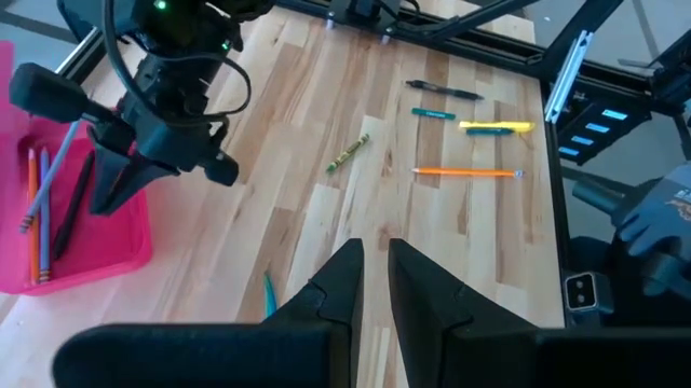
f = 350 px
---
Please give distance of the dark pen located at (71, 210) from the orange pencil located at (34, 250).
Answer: 5.4 cm.
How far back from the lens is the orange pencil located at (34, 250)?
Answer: 38.0 cm.
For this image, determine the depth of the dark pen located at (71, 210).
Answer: 40.6 cm.
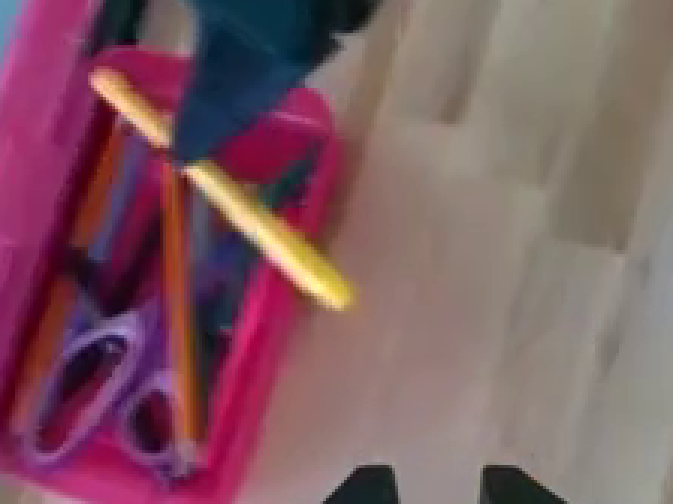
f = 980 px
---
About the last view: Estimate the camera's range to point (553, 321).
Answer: 45.3 cm.
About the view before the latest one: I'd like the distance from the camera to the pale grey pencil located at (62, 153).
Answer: 42.7 cm.
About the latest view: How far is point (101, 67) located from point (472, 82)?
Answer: 19.1 cm.
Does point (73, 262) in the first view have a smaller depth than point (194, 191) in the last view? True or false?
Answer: True.
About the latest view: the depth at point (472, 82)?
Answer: 49.6 cm.
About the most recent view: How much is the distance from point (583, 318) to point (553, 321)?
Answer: 1.4 cm.
